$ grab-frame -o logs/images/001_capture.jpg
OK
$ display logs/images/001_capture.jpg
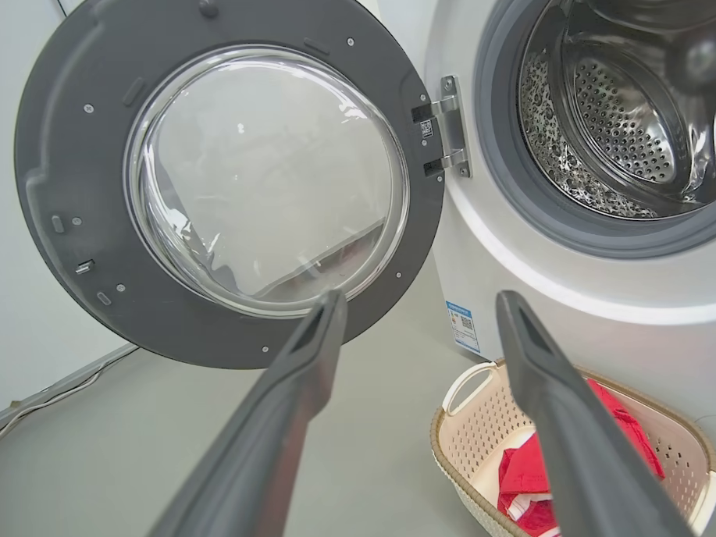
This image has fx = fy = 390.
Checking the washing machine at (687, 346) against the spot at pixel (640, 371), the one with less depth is the washing machine at (687, 346).
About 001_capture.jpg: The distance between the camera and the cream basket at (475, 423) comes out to 21.1 inches.
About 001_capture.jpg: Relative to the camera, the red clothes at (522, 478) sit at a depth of 16.9 inches.
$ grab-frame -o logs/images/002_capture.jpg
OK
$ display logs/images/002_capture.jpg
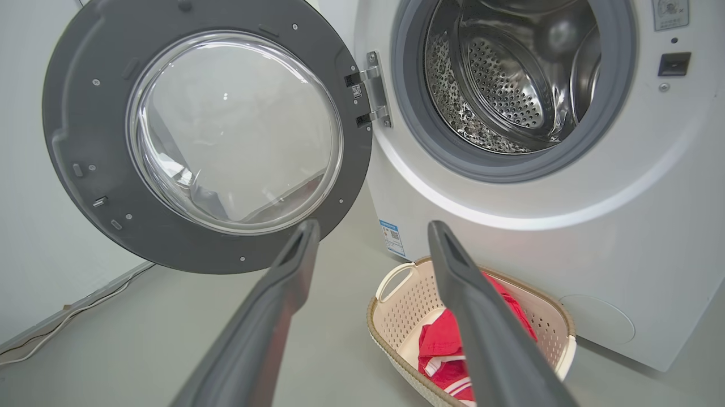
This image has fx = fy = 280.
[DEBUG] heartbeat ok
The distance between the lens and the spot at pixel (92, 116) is 12.1 inches.
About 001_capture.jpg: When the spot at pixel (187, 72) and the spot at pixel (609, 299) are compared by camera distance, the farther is the spot at pixel (609, 299).
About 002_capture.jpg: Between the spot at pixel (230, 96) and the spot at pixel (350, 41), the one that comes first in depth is the spot at pixel (230, 96).
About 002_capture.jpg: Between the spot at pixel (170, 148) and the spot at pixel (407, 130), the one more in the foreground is the spot at pixel (170, 148).
